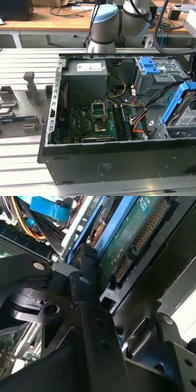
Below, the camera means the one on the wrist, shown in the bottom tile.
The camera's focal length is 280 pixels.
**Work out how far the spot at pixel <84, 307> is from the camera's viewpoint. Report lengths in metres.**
0.094 m

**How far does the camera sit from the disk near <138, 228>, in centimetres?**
12.3 cm

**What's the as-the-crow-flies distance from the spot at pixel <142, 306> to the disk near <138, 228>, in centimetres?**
3.6 cm

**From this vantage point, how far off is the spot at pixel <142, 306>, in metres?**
0.132 m

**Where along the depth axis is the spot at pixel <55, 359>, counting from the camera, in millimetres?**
77 mm

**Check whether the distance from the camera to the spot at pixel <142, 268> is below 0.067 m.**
no

